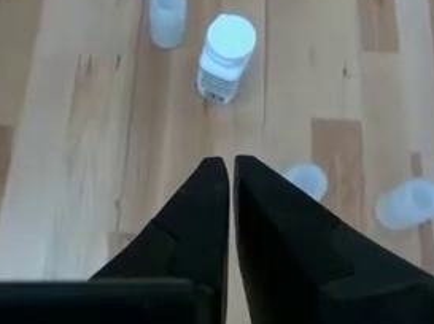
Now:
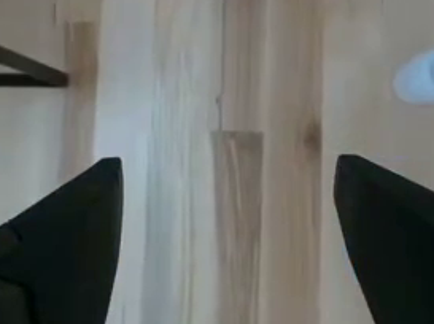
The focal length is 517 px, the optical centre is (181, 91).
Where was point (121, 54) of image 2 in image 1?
[33, 157]
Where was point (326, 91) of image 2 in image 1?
hidden
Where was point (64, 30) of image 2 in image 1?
out of view
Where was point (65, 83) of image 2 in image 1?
out of view
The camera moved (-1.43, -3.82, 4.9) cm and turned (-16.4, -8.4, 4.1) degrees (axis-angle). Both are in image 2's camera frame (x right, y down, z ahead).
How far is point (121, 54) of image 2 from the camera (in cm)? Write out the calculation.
In image 1: (33, 157)
Lens distortion: small
Without the rotation = (33, 157) rotated by (16.4, 8.4, -4.1) degrees = (112, 16)
Disparity in y = 16 - 54 = -38 px
Pixels from centre = 16 - 91 = -75 px
Depth = (focal length * move down - pixels from centre * move ahead) / disparity = (517 * (-3.82) - (-75) * 4.9) / (-38) = (-1974.94 - (-367.5)) / (-38) = -1607.44 / (-38) = 42.3 cm
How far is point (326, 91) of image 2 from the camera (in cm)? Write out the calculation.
In image 1: hidden, so can't triangulate
Depth by eye ≈ 39.1 cm
